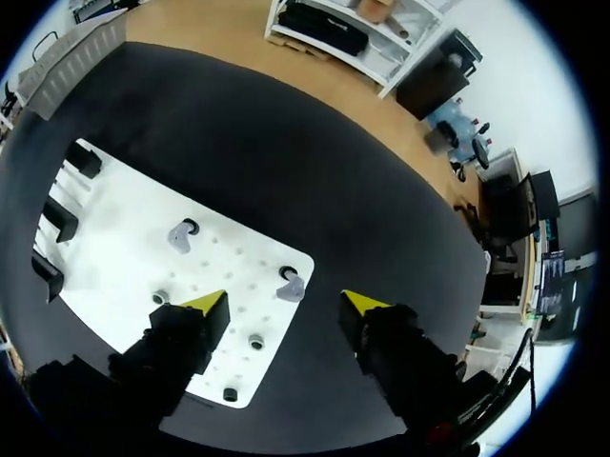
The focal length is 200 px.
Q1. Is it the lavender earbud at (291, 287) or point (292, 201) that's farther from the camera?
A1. point (292, 201)

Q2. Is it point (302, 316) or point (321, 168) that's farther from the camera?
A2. point (321, 168)

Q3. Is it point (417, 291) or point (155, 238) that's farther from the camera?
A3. point (417, 291)

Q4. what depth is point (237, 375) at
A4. 0.13m

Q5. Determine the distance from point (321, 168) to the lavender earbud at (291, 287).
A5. 0.12m

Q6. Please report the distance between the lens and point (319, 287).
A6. 0.16m

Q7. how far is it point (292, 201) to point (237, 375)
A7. 0.16m

